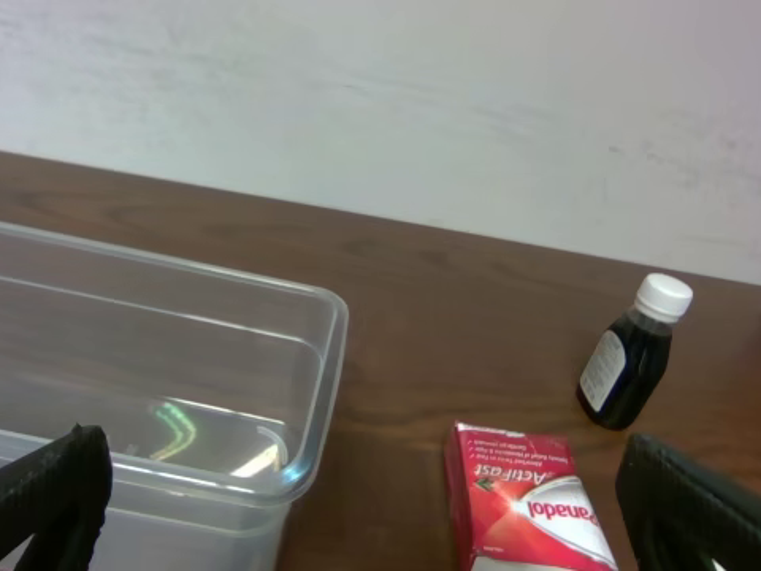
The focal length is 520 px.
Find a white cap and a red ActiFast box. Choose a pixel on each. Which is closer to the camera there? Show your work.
White cap: pixel (665, 294), depth: about 32.7 cm
Red ActiFast box: pixel (523, 521), depth: about 24.7 cm
Depths: 24.7 < 32.7
Closer: red ActiFast box
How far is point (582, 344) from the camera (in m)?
0.457
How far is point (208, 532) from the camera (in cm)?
19.8
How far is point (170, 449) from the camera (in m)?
0.288
